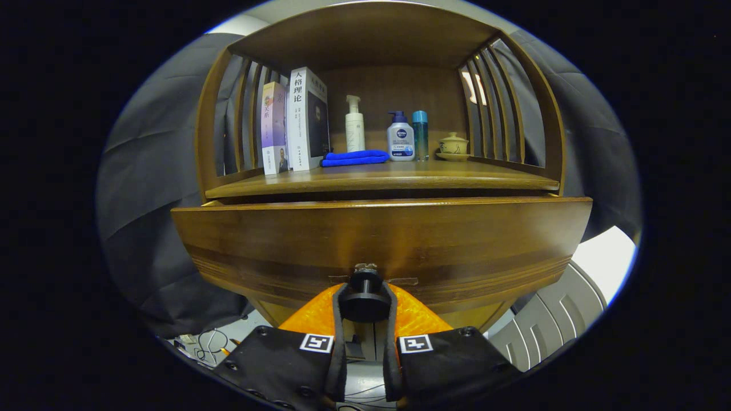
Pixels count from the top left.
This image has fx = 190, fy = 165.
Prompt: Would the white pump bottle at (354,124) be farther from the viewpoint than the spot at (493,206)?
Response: Yes

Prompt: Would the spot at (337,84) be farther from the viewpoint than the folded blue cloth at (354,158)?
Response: Yes

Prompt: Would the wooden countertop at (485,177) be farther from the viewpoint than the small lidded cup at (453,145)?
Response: No

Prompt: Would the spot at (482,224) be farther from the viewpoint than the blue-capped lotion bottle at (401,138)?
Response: No

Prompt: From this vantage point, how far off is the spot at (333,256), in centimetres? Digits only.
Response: 15.4

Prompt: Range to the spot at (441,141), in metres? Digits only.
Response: 0.414

